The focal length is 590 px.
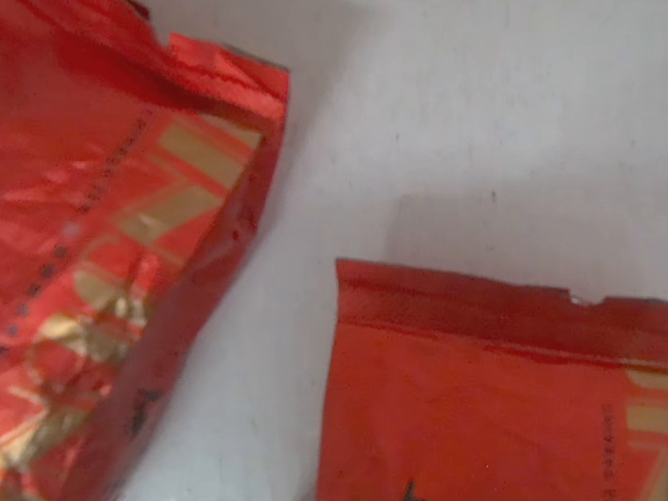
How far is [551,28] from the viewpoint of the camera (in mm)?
94

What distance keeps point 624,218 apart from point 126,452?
0.086m

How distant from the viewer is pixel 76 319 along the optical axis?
0.080 metres

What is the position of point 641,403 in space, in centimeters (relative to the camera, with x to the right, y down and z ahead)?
(3.9, 1.8, 6.9)

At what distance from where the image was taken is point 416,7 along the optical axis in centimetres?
9.7

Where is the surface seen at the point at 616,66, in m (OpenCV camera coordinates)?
(0.048, -0.029, 0.093)

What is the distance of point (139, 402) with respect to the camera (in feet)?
0.296

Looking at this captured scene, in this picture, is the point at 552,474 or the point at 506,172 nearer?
the point at 552,474

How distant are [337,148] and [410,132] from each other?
0.50 inches

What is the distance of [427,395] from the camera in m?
0.075

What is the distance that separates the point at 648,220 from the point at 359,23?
5.8cm

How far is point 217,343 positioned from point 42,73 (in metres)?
0.047

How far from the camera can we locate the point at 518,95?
9.6 centimetres

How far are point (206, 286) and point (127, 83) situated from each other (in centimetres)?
2.8

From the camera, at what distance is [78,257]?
8.1 centimetres

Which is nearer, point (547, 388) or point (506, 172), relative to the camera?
point (547, 388)

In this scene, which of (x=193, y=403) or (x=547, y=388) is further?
(x=193, y=403)

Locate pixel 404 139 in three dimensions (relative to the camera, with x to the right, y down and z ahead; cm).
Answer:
(1.3, -1.8, 9.9)

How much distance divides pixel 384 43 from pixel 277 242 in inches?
1.43

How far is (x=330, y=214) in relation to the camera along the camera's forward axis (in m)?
0.102

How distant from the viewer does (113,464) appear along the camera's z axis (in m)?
0.092
